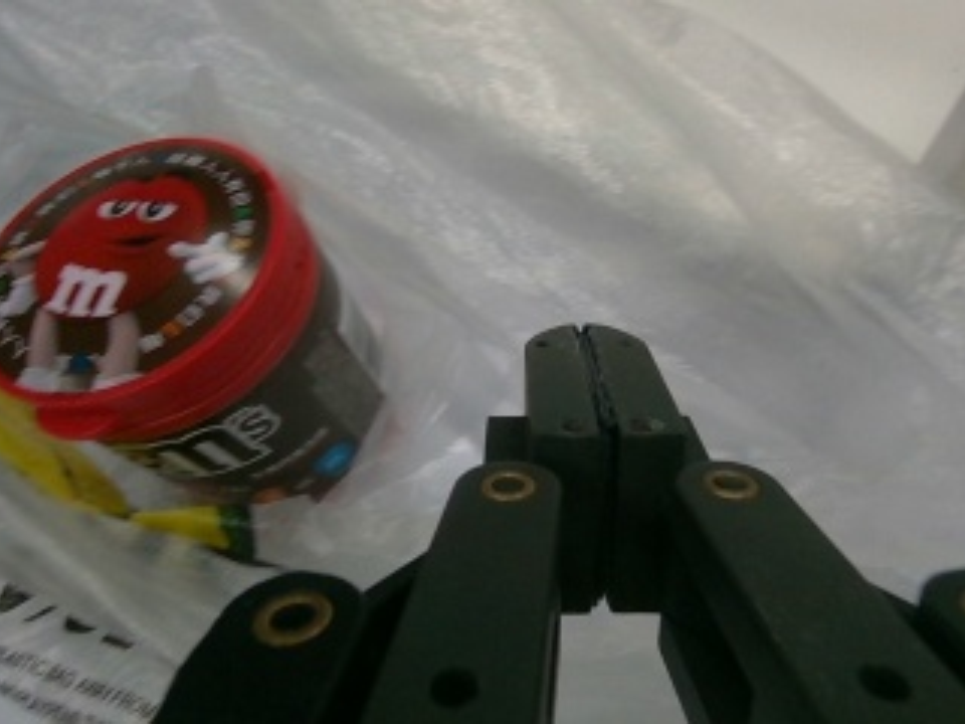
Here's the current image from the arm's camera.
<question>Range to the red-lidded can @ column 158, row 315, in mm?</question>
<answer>approximately 116 mm</answer>
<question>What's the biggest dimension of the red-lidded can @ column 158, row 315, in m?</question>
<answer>approximately 0.081 m</answer>
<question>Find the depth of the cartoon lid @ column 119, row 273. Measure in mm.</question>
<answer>approximately 120 mm</answer>
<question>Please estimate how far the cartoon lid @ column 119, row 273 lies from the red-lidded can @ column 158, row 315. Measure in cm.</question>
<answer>approximately 1.3 cm</answer>
